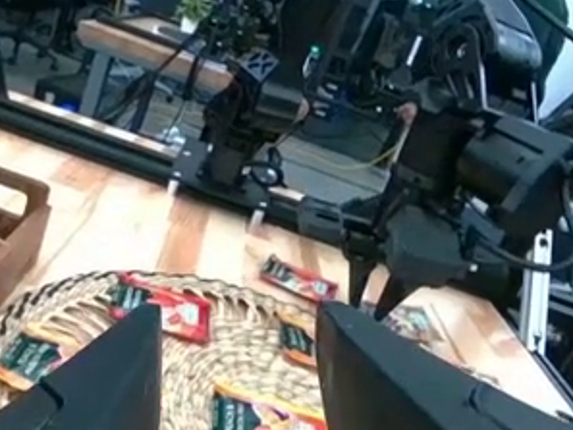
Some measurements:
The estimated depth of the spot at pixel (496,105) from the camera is 51 cm.
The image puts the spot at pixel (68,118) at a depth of 82 cm.
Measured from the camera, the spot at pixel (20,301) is 40 cm away.
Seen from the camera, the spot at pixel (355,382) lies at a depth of 9 cm.
